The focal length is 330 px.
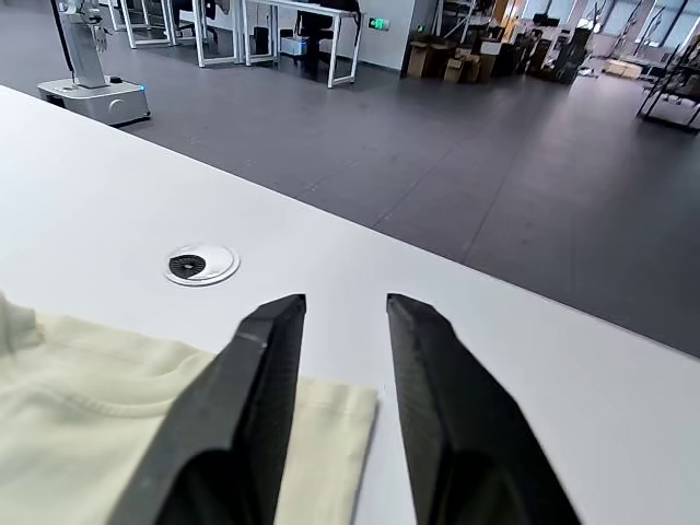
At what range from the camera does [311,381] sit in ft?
0.67

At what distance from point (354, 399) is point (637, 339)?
24.1 cm

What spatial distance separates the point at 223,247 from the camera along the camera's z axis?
0.954 feet

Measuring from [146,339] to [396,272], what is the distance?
19.5 centimetres

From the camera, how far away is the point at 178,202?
0.33m

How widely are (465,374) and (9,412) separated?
231 mm

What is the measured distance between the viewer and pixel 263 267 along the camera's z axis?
0.916 ft

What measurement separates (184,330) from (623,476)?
279mm

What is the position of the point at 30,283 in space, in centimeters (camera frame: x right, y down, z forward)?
(-23.1, 0.2, 23.8)

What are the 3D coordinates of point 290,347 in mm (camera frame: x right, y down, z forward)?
(-14, 16, 81)

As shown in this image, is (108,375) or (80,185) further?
(80,185)

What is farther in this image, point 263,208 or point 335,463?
point 263,208

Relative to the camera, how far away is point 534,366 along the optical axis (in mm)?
234

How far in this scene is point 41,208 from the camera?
0.997 ft

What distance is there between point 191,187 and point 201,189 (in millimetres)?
12

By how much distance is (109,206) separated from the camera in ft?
1.04

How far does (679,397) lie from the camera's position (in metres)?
0.23

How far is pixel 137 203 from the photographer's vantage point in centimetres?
32.4

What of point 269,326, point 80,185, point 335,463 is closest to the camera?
point 269,326

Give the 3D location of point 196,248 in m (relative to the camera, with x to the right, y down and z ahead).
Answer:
(-0.132, -0.028, 0.285)

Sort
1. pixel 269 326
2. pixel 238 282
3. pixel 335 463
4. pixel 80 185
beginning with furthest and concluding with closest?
1. pixel 80 185
2. pixel 238 282
3. pixel 335 463
4. pixel 269 326

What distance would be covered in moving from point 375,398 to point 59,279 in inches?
9.62

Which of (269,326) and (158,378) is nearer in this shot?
(269,326)
